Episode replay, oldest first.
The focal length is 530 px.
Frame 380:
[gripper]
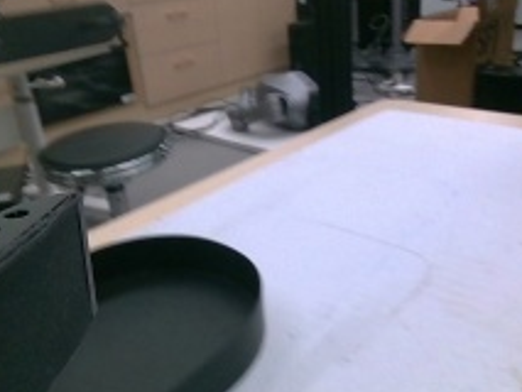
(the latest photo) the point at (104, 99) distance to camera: 9.7 ft
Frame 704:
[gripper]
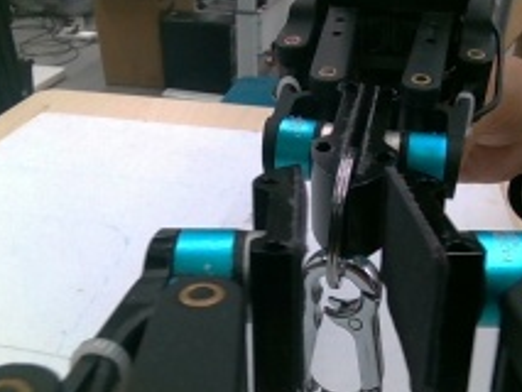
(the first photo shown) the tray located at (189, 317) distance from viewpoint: 1.2 ft
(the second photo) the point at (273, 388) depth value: 0.3 ft
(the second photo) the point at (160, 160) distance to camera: 1.7 ft
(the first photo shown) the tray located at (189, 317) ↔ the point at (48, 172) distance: 3.3 ft
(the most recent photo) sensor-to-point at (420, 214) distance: 0.3 ft
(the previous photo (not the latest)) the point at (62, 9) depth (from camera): 1.0 ft
